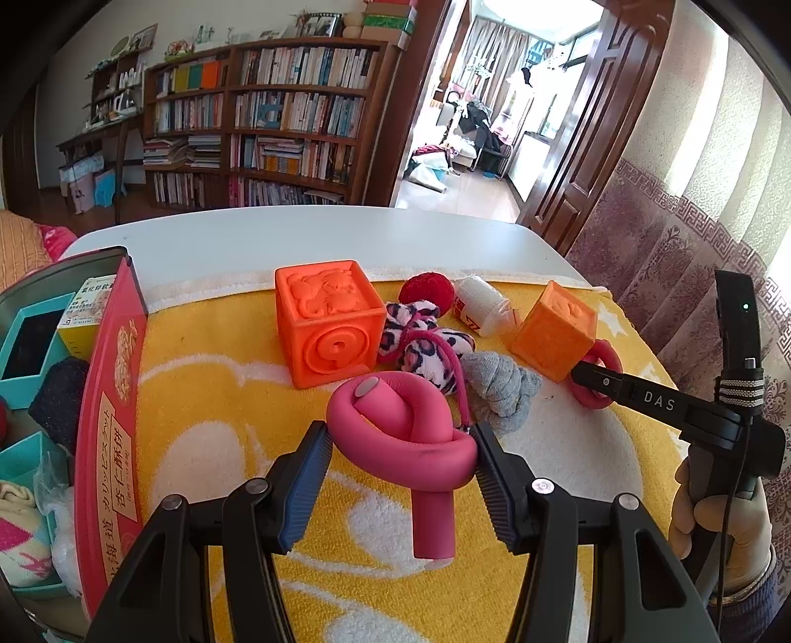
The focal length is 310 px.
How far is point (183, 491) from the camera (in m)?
0.113
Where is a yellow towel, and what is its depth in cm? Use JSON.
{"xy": [221, 409], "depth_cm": 15.1}
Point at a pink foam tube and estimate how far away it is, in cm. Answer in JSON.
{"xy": [416, 449], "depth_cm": 9.8}
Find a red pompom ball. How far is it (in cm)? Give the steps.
Position in the image: (432, 287)
Endpoints: (405, 283), (453, 299)
Apparent span = √((453 - 405)² + (299 - 283)²) = 51 px
Actual span ≈ 3.9 cm
Depth = focal length · actual span / apparent span = 310 · 3.9 / 51 = 23.7 cm
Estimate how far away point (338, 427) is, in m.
0.107
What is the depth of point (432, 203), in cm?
247.9
